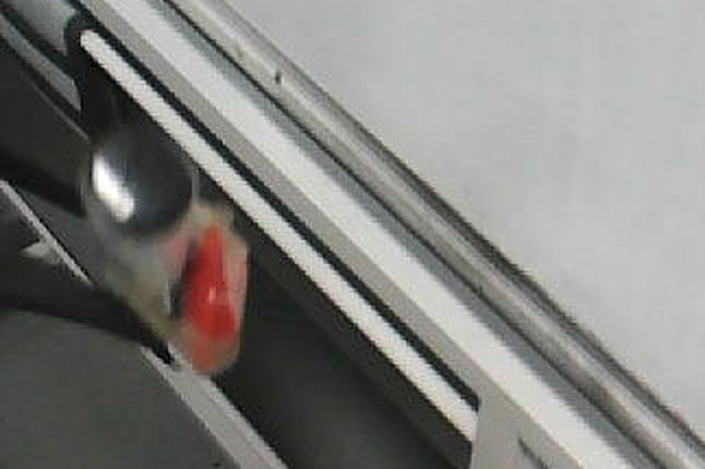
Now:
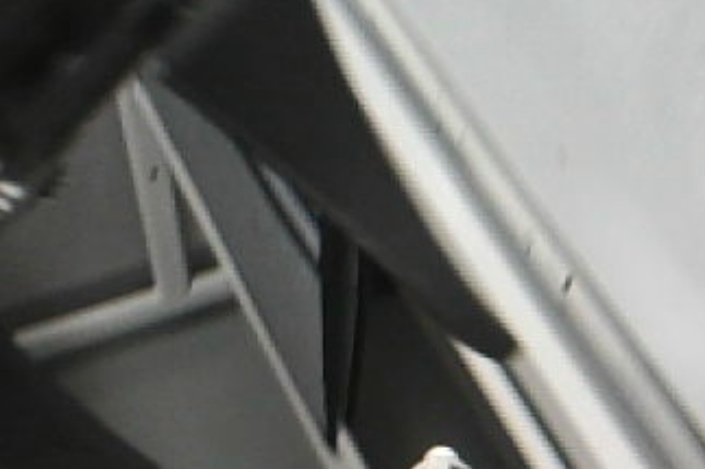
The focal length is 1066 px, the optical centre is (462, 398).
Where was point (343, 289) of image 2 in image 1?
hidden
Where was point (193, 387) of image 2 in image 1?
[33, 354]
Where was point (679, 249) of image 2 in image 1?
[345, 4]
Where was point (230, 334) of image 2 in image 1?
hidden
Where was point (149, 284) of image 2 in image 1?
out of view
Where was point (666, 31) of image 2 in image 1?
out of view
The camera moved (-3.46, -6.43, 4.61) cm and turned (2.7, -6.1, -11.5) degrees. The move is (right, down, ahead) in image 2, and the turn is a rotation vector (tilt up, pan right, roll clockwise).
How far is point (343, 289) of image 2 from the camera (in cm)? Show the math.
In image 1: hidden, so can't triangulate
Estimated depth ~ 59.8 cm
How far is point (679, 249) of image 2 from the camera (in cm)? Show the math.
In image 1: (345, 4)
Lens distortion: small
Without the rotation = (345, 4) rotated by (-2.7, 6.1, 11.5) degrees = (533, 57)
Parallax in y = 57 - 249 = -192 px
Pixels from centre = 57 - 398 = -341 px
Depth = (focal length * move down - pixels from centre * move ahead) / parallax = (1066 * (-6.43) - (-341) * 4.61) / (-192) = (-6854.38 - (-1572.01)) / (-192) = -5282.37 / (-192) = 27.5 cm
